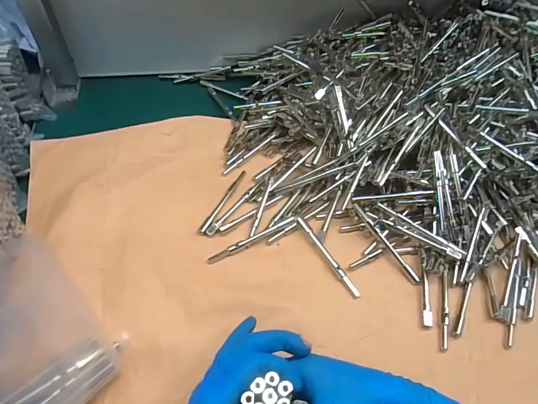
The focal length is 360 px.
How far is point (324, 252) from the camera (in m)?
0.41
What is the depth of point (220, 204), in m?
0.46
